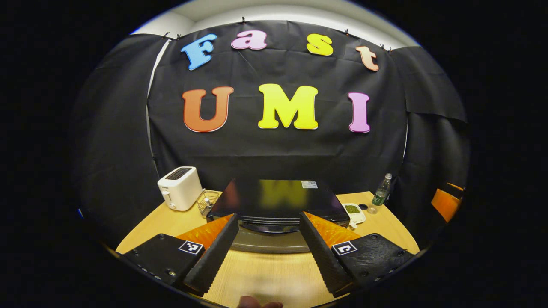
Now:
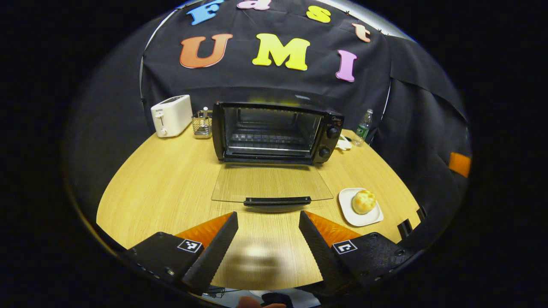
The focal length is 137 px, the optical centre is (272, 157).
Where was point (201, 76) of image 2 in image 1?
[208, 142]
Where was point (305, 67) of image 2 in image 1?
[315, 125]
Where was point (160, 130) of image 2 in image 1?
[169, 204]
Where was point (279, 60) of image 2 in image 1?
[286, 119]
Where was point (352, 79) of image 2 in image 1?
[367, 129]
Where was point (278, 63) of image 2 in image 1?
[286, 124]
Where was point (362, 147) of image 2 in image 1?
[378, 213]
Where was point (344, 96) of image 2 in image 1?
[361, 152]
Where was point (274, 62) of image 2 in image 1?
[281, 123]
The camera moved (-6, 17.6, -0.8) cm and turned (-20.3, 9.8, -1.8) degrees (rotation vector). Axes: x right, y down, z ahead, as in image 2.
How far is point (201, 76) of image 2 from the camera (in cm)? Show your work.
In image 1: (208, 142)
Lens distortion: too large to triangulate
Depth ≈ 52.8 cm
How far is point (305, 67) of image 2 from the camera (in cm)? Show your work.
In image 1: (315, 125)
Lens distortion: too large to triangulate
Depth ≈ 61.0 cm
